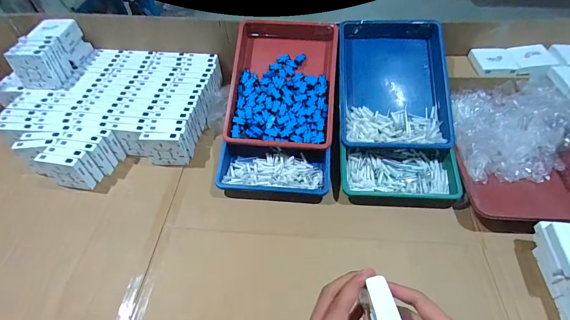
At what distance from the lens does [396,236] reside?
57.7 centimetres

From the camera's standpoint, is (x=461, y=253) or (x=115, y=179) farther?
(x=115, y=179)

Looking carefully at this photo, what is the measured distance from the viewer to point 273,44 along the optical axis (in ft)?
2.50

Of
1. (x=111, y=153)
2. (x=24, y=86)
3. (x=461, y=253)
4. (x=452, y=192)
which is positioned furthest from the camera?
(x=24, y=86)

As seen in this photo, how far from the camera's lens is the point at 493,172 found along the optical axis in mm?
653

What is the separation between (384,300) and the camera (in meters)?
0.29

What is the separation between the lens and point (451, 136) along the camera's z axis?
64.8 cm

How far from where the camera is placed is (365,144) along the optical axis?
0.66 metres

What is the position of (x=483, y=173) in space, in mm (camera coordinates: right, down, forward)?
(425, 30, 652)

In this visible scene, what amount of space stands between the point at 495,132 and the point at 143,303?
30.07 inches

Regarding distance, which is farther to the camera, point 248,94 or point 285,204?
point 248,94

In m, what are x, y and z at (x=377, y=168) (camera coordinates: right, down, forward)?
(0.200, 0.018, 0.658)

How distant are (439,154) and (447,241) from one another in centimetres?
19.3

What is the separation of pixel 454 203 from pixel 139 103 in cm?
72.9

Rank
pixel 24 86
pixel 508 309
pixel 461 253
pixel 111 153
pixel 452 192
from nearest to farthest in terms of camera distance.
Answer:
pixel 508 309 → pixel 461 253 → pixel 452 192 → pixel 111 153 → pixel 24 86

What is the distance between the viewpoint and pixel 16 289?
1.745 feet

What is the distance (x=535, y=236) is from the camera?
0.55m

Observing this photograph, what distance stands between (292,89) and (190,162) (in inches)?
11.50

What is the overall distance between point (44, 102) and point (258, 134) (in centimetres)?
52.8

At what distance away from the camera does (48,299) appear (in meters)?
0.52

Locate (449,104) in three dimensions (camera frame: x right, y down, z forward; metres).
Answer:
(0.355, -0.119, 0.658)

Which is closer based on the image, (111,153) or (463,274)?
(463,274)

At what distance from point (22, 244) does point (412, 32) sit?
3.127ft
